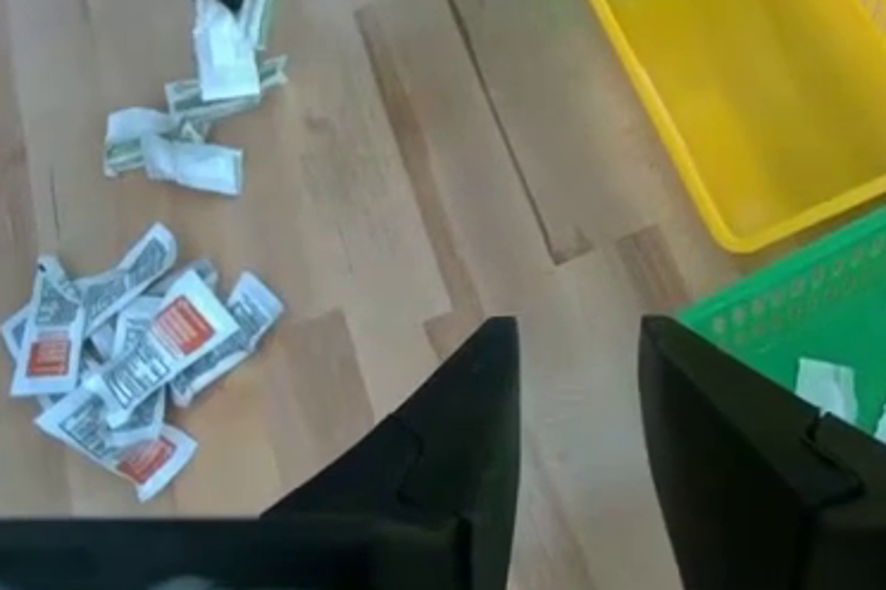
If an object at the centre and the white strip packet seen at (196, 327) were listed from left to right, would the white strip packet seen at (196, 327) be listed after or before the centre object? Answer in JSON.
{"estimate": "before"}

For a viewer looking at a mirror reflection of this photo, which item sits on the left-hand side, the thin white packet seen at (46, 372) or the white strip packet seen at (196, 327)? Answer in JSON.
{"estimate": "the white strip packet"}

